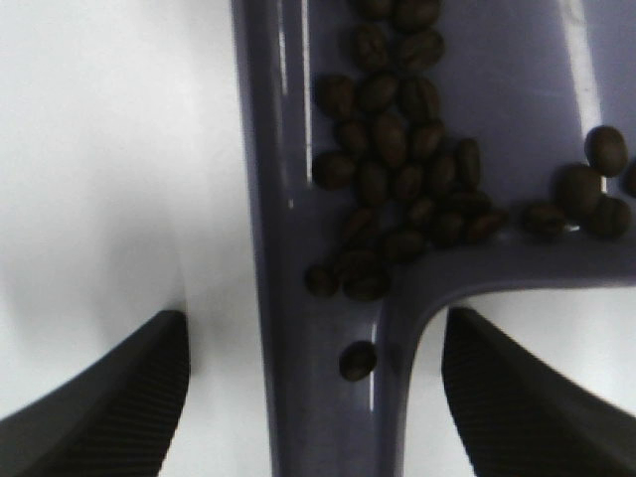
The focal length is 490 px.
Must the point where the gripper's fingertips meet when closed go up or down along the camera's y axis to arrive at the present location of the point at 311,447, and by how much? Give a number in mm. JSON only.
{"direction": "down", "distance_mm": 35}

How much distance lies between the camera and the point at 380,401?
0.14 m

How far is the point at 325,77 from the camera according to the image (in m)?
0.11

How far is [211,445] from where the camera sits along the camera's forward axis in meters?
0.14

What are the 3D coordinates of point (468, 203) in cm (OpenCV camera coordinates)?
(3.6, -0.3, 11.6)

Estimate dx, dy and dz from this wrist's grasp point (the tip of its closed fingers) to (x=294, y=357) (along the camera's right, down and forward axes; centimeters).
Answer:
(-0.6, 0.6, 1.0)

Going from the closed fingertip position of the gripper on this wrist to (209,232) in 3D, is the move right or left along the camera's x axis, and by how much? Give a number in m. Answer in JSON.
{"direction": "left", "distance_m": 0.026}

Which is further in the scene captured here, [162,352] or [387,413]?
[387,413]

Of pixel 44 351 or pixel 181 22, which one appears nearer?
pixel 181 22

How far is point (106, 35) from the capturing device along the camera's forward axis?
0.10 meters

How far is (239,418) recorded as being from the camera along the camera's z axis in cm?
14.1

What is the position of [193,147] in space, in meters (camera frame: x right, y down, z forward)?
(-0.027, -0.015, 0.110)

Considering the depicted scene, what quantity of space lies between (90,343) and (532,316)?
4.56 inches

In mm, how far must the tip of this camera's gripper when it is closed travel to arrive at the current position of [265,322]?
16

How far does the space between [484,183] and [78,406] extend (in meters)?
0.10

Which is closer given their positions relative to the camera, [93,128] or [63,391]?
[63,391]

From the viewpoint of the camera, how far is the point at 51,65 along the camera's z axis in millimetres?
103

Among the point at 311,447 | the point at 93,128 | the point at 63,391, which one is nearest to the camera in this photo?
the point at 63,391

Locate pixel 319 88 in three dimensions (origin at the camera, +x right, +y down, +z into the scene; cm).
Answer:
(0.1, -2.8, 10.9)

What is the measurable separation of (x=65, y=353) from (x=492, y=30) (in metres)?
0.13

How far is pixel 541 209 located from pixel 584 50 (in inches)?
1.42

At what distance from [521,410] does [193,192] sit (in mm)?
80

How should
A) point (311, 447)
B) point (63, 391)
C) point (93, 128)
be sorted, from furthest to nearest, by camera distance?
point (311, 447), point (93, 128), point (63, 391)

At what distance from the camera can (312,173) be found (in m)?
0.12

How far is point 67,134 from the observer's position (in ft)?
0.36

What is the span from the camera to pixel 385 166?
0.11 meters

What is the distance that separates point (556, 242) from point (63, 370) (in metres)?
0.13
